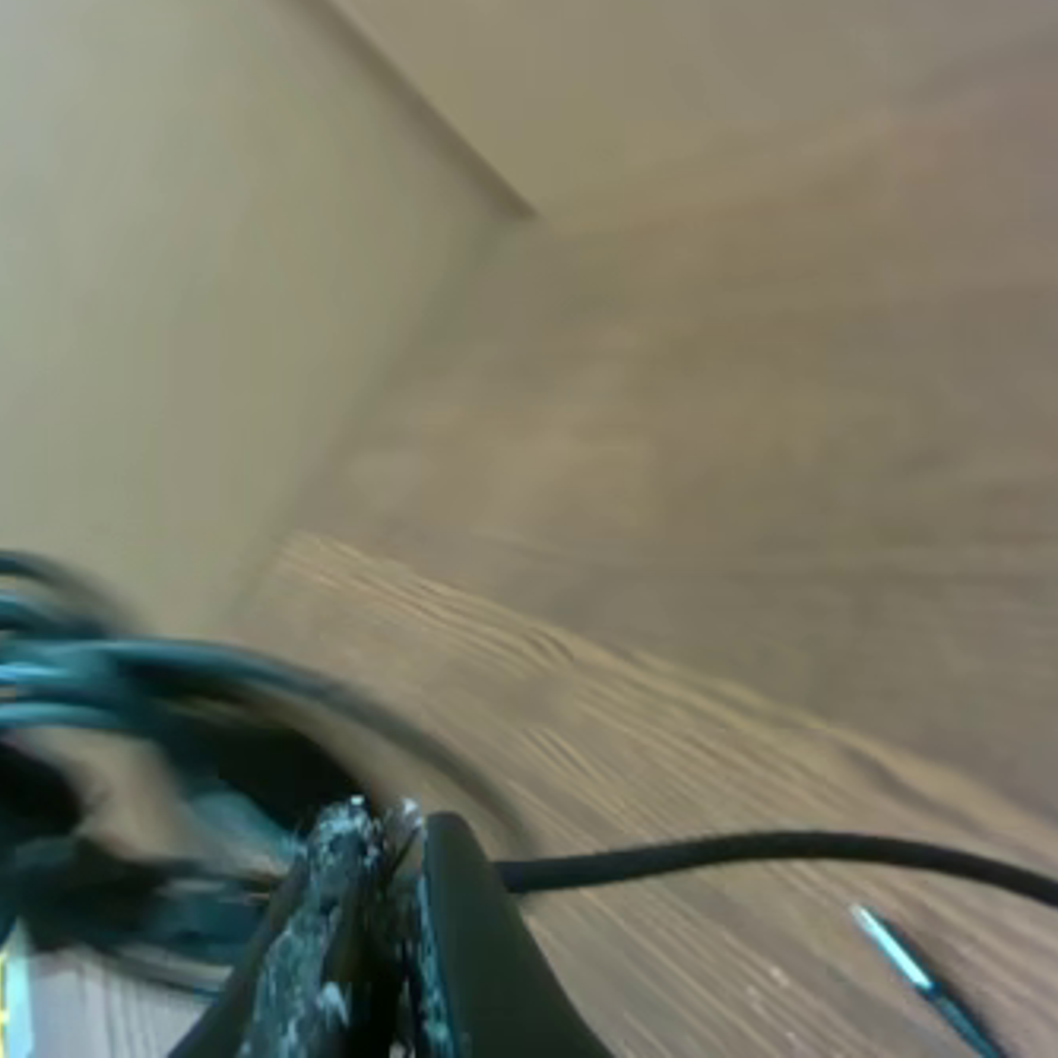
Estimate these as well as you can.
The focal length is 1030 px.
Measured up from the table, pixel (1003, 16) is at 3.7 centimeters.
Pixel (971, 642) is 0.0 centimeters above the table.
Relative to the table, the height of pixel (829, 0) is 8.3 centimeters.
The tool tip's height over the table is 24.3 centimeters.
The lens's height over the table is 29.8 centimeters.
